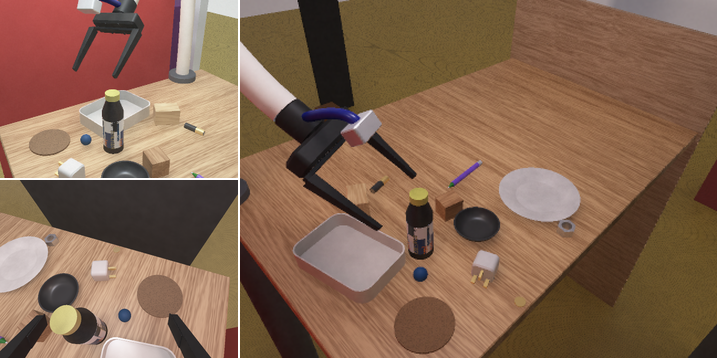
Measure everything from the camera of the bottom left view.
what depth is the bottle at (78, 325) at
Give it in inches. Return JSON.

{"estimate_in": 5.8}

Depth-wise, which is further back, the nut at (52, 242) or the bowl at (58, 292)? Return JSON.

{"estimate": "nut"}

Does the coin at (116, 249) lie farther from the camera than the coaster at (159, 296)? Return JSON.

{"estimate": true}

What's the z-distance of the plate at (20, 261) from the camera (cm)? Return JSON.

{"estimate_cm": 36.8}

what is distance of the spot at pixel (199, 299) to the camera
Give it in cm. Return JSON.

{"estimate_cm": 27.3}

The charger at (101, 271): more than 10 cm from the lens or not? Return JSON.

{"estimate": true}

